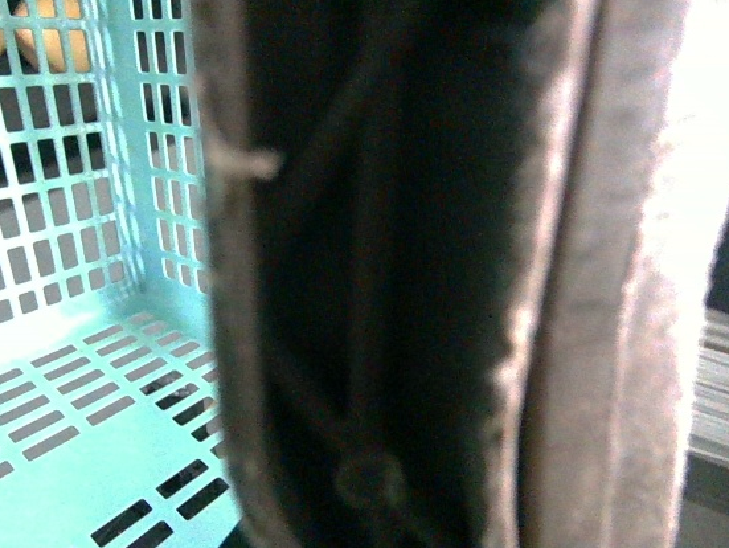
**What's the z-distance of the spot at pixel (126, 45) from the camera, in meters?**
0.275

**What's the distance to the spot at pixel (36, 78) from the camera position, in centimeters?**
26.5

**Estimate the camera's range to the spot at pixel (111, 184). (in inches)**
12.2

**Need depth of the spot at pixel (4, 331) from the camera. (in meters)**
0.287

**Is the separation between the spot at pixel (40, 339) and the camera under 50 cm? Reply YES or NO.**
YES

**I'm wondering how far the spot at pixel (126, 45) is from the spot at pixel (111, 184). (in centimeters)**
8.1

